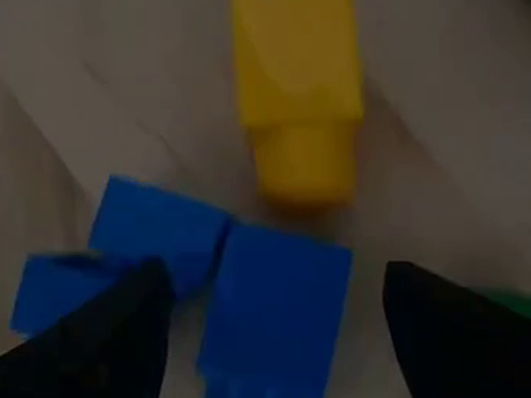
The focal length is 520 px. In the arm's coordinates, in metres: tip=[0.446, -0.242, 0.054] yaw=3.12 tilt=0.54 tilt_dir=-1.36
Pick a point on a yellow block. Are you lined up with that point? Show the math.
Yellow block: pixel (295, 75)
Where the gripper would land: (289, 286)
Offset right in the image ≈ 0.002 m
Offset up in the image ≈ 0.051 m
Image right, in the arm's axes = (cos(yaw), sin(yaw)) = (cos(3.12), sin(3.12)) = (-1.000, 0.022)
Image up, in the arm's axes = (-sin(yaw), cos(yaw)) = (-0.022, -1.000)
Move = offset right × image right + offset up × image up = 0.002 × (-1.000, 0.022) + 0.051 × (-0.022, -1.000) = (-0.003, -0.051) m
Goal = tip + move = (0.446, -0.242) + (-0.003, -0.051) = (0.443, -0.293) m
Length of the move = √((-0.003)² + (-0.051)²) = 0.051 m
Lined up (within 0.02 m)? 0.051 ≥ 0.02, so no
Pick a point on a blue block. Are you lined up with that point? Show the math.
Blue block: pixel (275, 322)
Where the gripper would land: (289, 286)
Offset right in the image ≈ -0.004 m
Offset up in the image ≈ -0.008 m
Image right, in the arm's axes = (cos(yaw), sin(yaw)) = (cos(3.12), sin(3.12)) = (-1.000, 0.022)
Image up, in the arm's axes = (-sin(yaw), cos(yaw)) = (-0.022, -1.000)
Move = offset right × image right + offset up × image up = -0.004 × (-1.000, 0.022) + (-0.008) × (-0.022, -1.000) = (0.004, 0.008) m
Goal = tip + move = (0.446, -0.242) + (0.004, 0.008) = (0.450, -0.234) m
Length of the move = √(0.004² + 0.008²) = 0.009 m
Lined up (within 0.02 m)? 0.009 < 0.02, so yes
